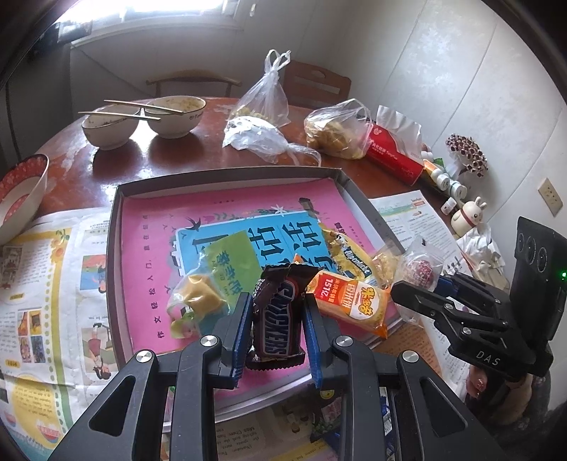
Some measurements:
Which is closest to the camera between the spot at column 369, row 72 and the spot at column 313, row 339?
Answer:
The spot at column 313, row 339, it seems.
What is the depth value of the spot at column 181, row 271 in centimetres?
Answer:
Approximately 18.2 centimeters.
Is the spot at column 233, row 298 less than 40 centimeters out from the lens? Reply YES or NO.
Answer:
YES
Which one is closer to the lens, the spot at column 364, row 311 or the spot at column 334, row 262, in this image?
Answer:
The nearer one is the spot at column 364, row 311.
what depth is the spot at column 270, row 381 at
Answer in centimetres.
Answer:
Estimated at 14.7 centimeters.
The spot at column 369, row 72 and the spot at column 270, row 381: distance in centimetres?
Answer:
Around 134.5 centimeters.
